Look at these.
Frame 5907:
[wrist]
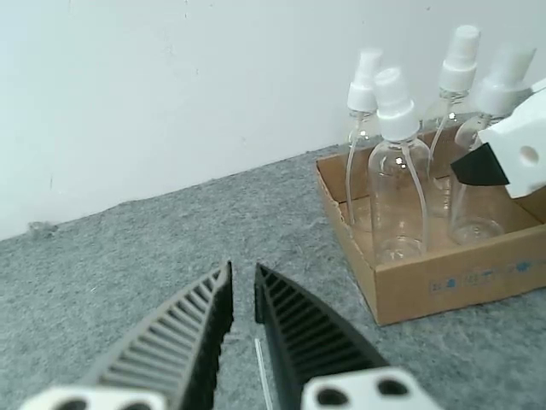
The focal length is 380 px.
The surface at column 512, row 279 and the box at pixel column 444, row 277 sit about 5 cm from each other.
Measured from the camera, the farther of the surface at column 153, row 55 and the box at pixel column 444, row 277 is the surface at column 153, row 55.
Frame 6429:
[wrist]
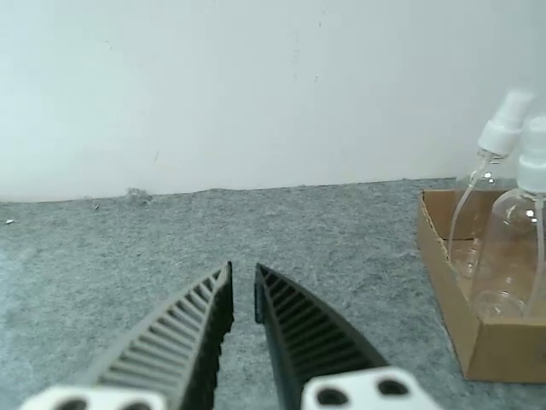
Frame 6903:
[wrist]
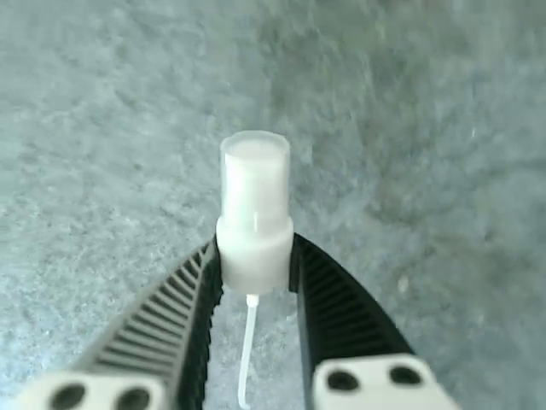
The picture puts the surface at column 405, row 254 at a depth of 20 cm.
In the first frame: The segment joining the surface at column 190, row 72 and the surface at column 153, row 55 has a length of 4 cm.
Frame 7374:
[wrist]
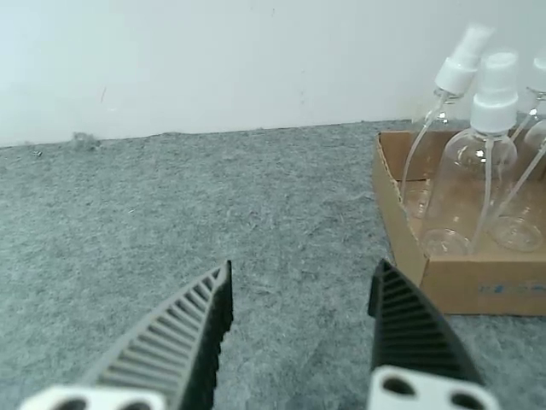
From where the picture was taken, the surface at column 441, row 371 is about 8 cm away.
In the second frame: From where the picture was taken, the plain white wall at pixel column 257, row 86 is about 44 cm away.
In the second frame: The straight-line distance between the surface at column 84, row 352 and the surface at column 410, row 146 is 40 cm.
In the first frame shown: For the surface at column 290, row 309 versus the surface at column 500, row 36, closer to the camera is the surface at column 290, row 309.
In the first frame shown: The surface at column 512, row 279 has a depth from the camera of 24 cm.
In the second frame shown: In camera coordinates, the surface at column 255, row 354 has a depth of 27 cm.
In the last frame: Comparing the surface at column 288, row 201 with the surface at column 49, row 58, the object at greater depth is the surface at column 49, row 58.
